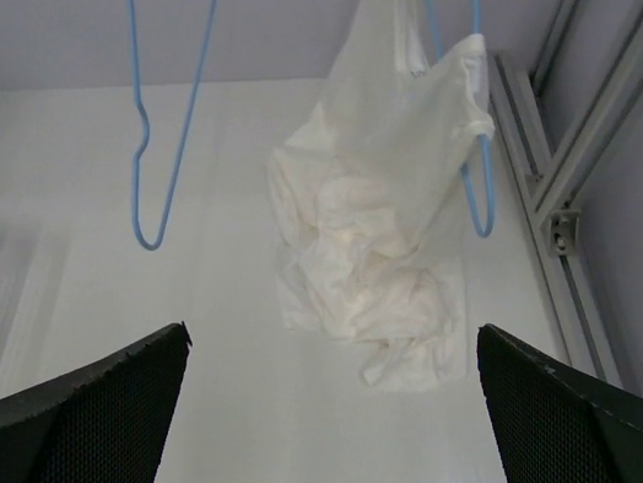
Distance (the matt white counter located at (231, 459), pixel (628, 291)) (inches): 17.8
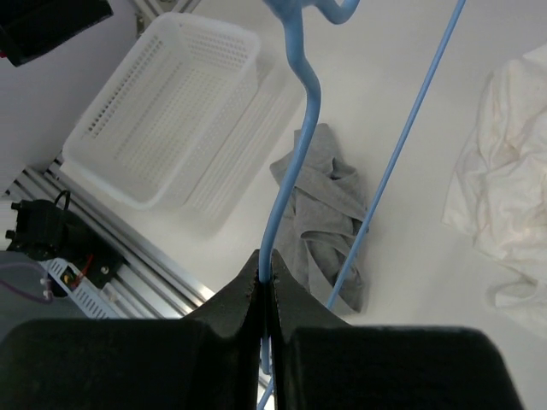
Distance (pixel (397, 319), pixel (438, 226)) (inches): 5.5
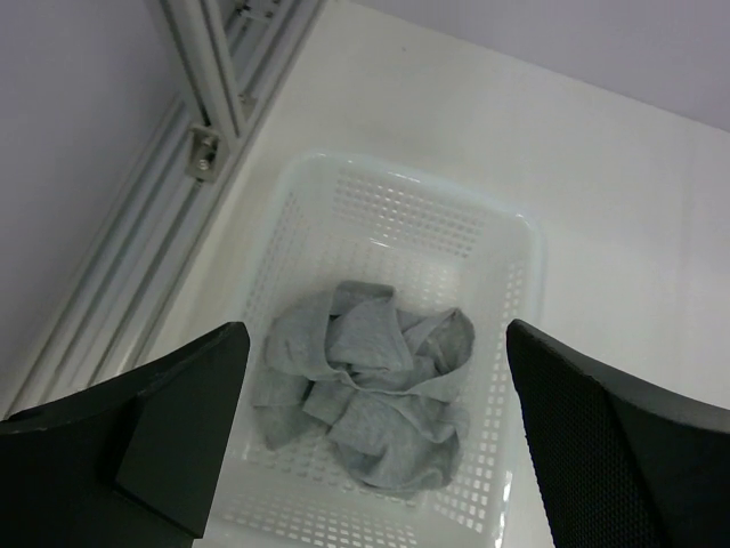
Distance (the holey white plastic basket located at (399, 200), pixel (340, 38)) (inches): 12.0
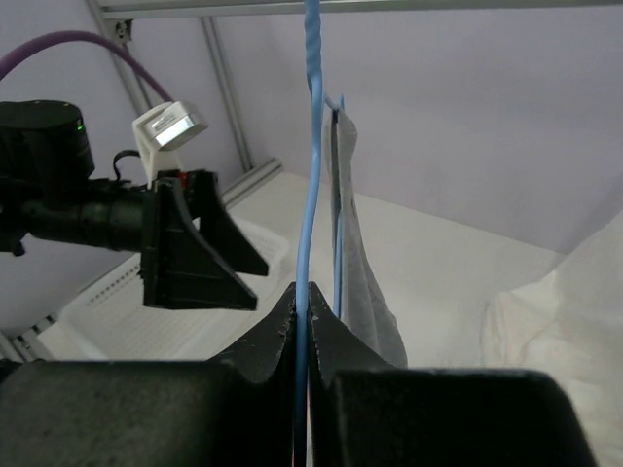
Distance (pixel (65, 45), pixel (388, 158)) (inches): 26.3
